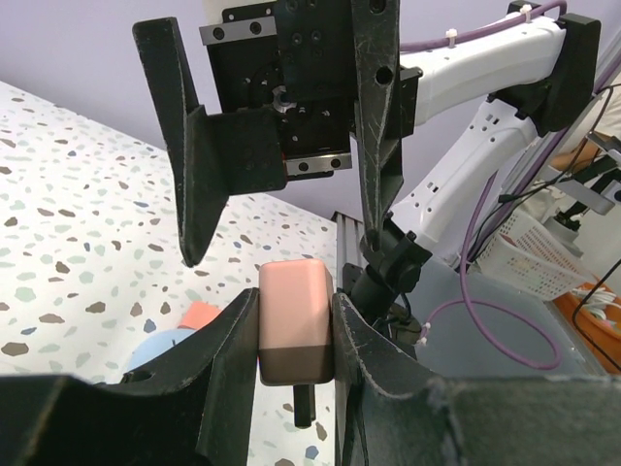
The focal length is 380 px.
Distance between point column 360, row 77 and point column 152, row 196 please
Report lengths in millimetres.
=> 508 mm
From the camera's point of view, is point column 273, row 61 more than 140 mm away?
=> yes
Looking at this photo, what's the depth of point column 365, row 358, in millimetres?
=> 82 mm
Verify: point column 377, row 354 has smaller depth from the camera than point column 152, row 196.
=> yes
